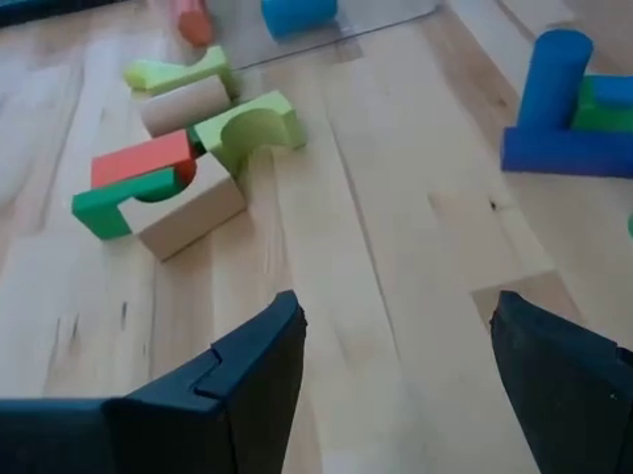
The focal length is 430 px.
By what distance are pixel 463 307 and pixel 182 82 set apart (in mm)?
252

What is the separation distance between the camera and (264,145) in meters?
0.302

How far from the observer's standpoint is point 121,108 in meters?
0.364

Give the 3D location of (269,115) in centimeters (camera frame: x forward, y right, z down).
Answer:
(28.0, -2.9, -7.9)

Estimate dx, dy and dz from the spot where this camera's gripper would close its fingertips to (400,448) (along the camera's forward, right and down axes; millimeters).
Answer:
(66, 14, 68)

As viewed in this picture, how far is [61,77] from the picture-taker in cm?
41.2

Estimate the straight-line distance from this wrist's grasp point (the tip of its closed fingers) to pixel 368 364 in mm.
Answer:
99

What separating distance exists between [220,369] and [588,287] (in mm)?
198

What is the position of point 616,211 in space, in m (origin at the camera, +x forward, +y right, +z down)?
(0.219, 0.165, -0.014)

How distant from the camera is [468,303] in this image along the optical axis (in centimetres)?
20.6

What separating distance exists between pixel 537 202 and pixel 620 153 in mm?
53

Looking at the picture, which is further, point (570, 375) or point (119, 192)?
point (119, 192)

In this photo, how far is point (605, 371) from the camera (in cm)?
6.1

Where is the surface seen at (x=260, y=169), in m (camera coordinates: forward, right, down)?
(0.291, -0.036, -0.045)

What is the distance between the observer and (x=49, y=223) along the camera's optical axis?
297 mm

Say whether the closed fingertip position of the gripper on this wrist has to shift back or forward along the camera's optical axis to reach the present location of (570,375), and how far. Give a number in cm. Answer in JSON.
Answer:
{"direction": "back", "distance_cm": 4.0}

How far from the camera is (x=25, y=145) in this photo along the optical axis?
0.356 m

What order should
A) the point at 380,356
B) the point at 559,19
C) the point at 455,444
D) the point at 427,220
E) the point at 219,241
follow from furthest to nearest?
the point at 559,19
the point at 219,241
the point at 427,220
the point at 380,356
the point at 455,444

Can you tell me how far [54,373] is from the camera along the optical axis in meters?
0.229

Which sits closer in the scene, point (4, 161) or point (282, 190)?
point (282, 190)

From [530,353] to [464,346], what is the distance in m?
0.119

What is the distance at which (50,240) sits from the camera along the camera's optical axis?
0.943 ft

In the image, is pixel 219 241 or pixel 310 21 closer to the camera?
pixel 219 241

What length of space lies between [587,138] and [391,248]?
13.0cm

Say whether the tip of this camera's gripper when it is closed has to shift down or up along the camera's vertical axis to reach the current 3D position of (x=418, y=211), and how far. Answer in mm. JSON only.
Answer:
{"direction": "up", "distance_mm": 35}

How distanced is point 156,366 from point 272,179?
131 millimetres

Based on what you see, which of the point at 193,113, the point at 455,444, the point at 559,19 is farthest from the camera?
the point at 559,19
